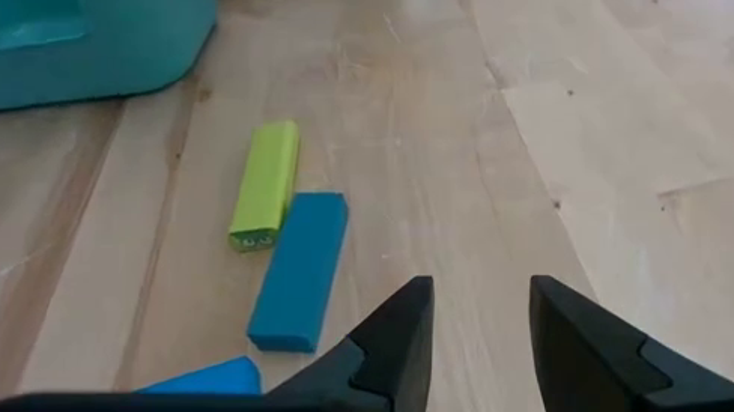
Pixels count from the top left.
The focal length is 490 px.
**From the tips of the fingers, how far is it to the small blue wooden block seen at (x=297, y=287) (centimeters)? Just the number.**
11.0

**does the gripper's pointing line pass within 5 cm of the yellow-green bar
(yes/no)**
No

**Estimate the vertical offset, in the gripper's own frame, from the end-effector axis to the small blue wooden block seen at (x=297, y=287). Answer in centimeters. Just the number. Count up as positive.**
-4.2

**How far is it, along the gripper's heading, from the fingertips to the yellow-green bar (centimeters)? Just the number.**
12.7

